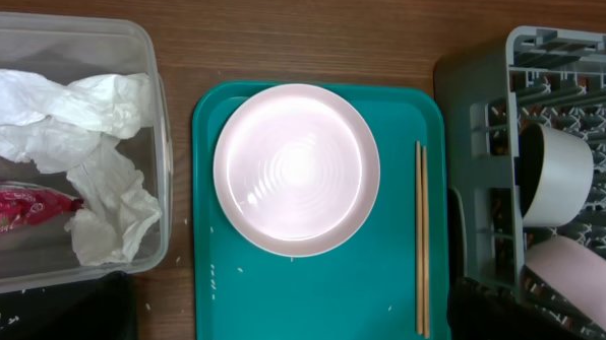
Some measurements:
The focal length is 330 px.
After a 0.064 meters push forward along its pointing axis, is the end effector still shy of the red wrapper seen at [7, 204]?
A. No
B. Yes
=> B. Yes
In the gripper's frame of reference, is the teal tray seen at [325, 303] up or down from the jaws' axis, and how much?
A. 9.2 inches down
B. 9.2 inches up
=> A. 9.2 inches down
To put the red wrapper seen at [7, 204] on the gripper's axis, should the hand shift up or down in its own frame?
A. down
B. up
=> A. down
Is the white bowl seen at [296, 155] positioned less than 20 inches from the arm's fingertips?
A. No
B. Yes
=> B. Yes
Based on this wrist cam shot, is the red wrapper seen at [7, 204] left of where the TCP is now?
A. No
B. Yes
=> B. Yes
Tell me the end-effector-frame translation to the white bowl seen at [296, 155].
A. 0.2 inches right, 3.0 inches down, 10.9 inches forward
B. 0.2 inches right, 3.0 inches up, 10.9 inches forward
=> A. 0.2 inches right, 3.0 inches down, 10.9 inches forward
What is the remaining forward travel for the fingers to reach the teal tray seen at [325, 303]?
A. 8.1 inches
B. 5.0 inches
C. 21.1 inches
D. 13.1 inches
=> A. 8.1 inches
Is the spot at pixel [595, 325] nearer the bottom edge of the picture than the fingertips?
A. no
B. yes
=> B. yes
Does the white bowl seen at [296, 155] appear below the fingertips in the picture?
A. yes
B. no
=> B. no
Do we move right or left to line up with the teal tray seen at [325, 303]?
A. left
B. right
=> B. right
